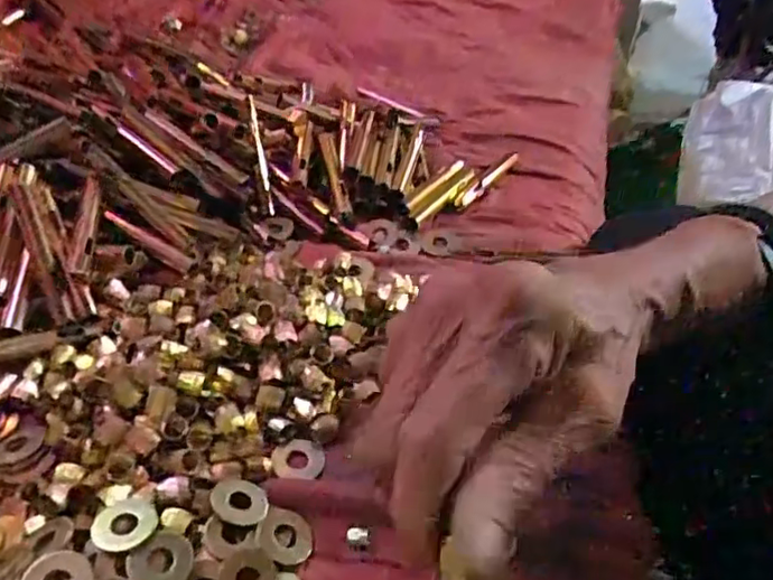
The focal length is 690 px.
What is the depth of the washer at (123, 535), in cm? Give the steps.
Opposite edges: (91, 525), (157, 525)
Physical span ≈ 2.7 cm
Span in pixels = 157 - 91 = 66 px
Depth = focal length × physical span / span in pixels = 690 × 2.7 / 66 = 28.2 cm
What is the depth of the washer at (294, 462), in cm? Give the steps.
Opposite edges: (270, 459), (325, 459)
Physical span ≈ 2.6 cm
Span in pixels = 325 - 270 = 55 px
Depth = focal length × physical span / span in pixels = 690 × 2.6 / 55 = 32.6 cm
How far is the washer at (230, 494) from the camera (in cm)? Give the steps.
Opposite edges: (209, 503), (268, 503)
Physical span ≈ 2.6 cm
Span in pixels = 268 - 209 = 59 px
Depth = focal length × physical span / span in pixels = 690 × 2.6 / 59 = 30.4 cm
